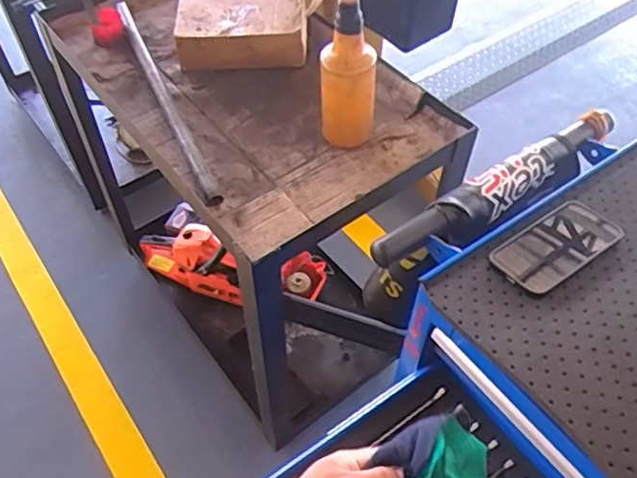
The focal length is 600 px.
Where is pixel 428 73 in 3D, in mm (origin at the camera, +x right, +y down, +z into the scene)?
(426, -641, 2355)

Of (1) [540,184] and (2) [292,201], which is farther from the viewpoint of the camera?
(2) [292,201]

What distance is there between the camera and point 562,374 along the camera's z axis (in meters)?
0.587

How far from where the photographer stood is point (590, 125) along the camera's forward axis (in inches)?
34.54

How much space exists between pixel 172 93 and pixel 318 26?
327mm

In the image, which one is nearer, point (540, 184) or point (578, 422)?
point (578, 422)

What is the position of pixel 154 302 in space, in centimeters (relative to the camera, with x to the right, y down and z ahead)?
(-51.2, 20.0, 184.1)

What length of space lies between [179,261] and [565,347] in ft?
3.981

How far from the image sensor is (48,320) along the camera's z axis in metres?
1.790

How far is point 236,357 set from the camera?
161.8 centimetres

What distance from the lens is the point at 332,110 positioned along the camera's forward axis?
38.19 inches

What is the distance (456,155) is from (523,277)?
0.429m

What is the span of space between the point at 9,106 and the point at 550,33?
2298 millimetres

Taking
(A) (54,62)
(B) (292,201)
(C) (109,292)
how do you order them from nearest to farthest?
(B) (292,201)
(A) (54,62)
(C) (109,292)

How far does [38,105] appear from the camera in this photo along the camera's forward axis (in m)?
2.179

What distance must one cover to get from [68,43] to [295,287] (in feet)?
2.857

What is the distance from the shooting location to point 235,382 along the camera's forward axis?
1.646 m

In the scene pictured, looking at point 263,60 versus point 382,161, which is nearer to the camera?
point 382,161

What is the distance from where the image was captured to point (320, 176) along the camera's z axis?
994 mm

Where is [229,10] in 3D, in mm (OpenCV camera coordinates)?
(-168, -431, 1122)

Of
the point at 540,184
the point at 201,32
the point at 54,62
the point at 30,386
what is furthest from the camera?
the point at 30,386

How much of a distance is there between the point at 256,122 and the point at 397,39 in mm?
543

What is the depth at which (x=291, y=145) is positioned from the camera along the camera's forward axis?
40.85 inches
